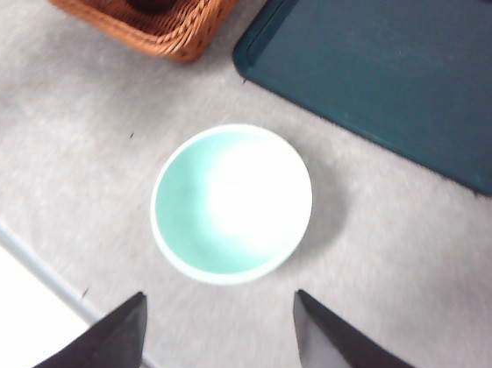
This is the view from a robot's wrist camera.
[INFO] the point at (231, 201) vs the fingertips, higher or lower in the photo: higher
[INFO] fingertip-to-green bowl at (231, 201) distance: 22.7 cm
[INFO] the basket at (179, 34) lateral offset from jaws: left by 3.3 cm
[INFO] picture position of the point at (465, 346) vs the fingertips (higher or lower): lower
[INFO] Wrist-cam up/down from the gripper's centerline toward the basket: up
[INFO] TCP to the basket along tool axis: 26.0 cm
